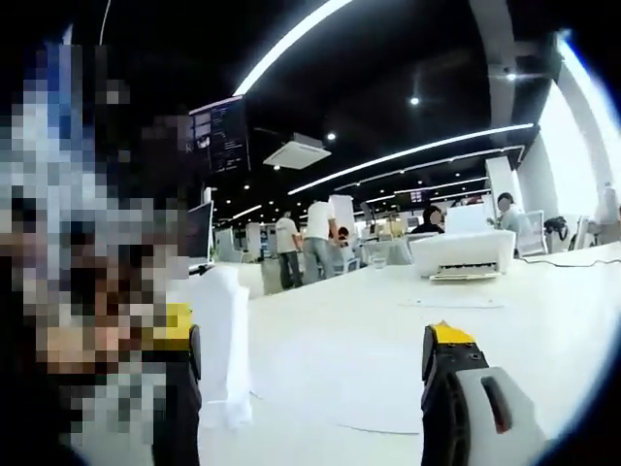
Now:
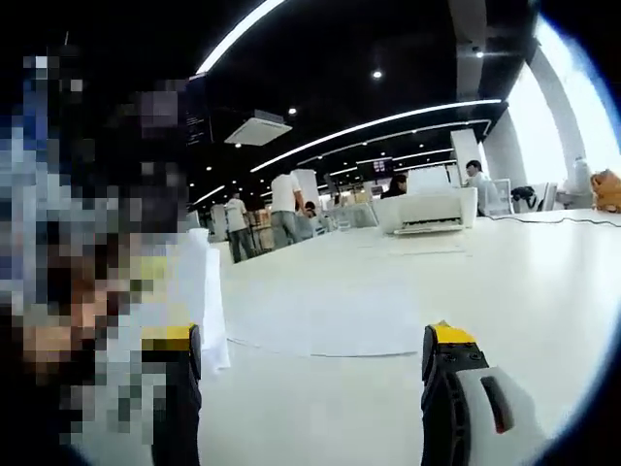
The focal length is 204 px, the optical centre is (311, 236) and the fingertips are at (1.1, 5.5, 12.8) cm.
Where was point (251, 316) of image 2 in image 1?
[274, 368]
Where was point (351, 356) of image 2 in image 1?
[371, 431]
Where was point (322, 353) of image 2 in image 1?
[343, 424]
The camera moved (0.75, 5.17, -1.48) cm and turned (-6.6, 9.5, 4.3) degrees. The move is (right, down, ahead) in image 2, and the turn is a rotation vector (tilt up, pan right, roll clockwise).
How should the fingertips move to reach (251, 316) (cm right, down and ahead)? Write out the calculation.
Match in image 1: (274, 368)
Lens distortion: too large to triangulate
Depth by eye ~ 28.3 cm
Right of the camera ~ -9.0 cm
Down from the camera ~ 12.1 cm
Offset = (right, down, depth) - fingertips = (-9.0, 12.1, 28.3) - (1.1, 5.5, 12.8) = (-10.1, 6.6, 15.5) cm
Between the fingers? no
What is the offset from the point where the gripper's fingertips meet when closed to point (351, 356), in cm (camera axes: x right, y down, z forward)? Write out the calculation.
Match in image 1: (371, 431)
Lens distortion: too large to triangulate
Depth by eye ~ 16.2 cm
Right of the camera ~ 3.7 cm
Down from the camera ~ 11.1 cm
Offset = (right, down, depth) - fingertips = (3.7, 11.1, 16.2) - (1.1, 5.5, 12.8) = (2.6, 5.6, 3.4) cm
Between the fingers? no
